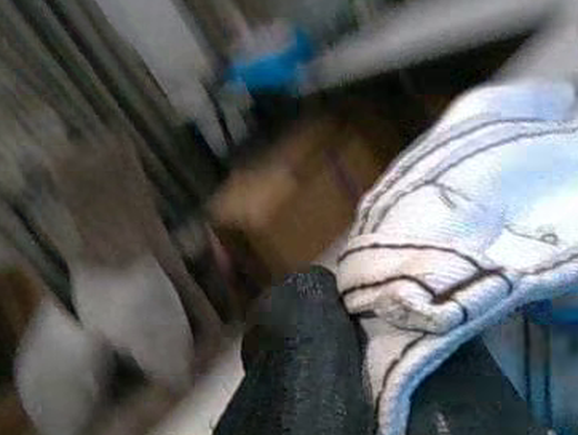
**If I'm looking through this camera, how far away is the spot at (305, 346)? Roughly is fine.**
7 cm.

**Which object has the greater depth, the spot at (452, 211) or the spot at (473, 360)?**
The spot at (452, 211).

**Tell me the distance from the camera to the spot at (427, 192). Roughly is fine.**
9 cm.

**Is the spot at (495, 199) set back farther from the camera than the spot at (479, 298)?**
Yes.

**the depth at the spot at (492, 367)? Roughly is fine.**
7 cm.

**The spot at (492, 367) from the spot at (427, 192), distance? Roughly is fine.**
3 cm.

